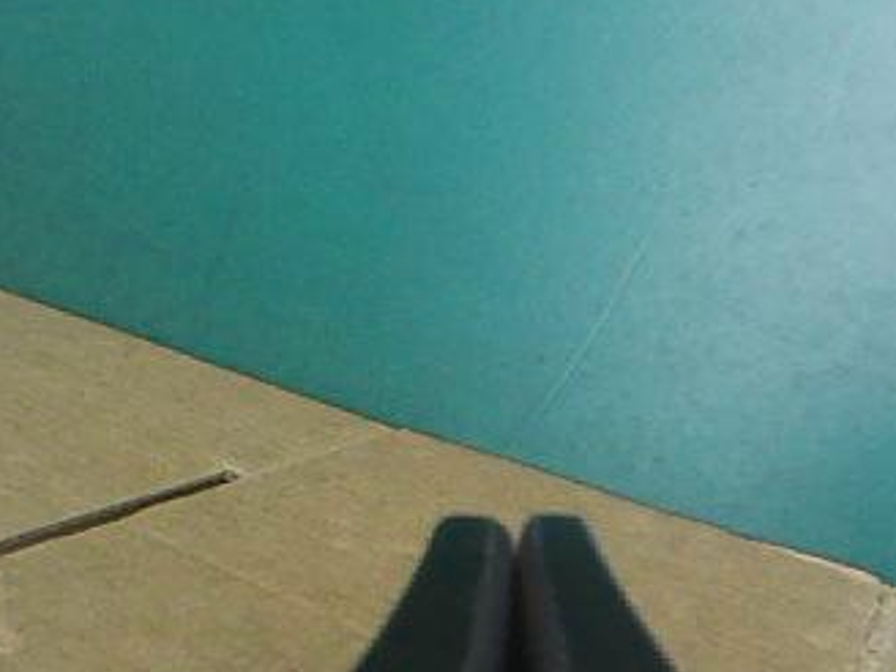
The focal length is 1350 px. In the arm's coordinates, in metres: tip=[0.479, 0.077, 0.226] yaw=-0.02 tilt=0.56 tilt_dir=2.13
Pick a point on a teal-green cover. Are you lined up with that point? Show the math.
Teal-green cover: at (788, 105)
Where the gripper would land: (741, 504)
Offset right in the picture ≈ 0.009 m
Offset up in the picture ≈ 0.075 m
Picture right, in the arm's axes = (cos(yaw), sin(yaw)) = (cos(-0.02), sin(-0.02)) = (1.000, -0.020)
Picture up, in the arm's axes = (-sin(yaw), cos(yaw)) = (0.020, 1.000)
Move = offset right × picture right + offset up × picture up = 0.009 × (1.000, -0.020) + 0.075 × (0.020, 1.000) = (0.010, 0.075) m
Goal = tip + move = (0.479, 0.077) + (0.010, 0.075) = (0.489, 0.152) m
Length of the move = √(0.010² + 0.075²) = 0.076 m
Lined up (within 0.02 m)? 0.076 ≥ 0.02, so no
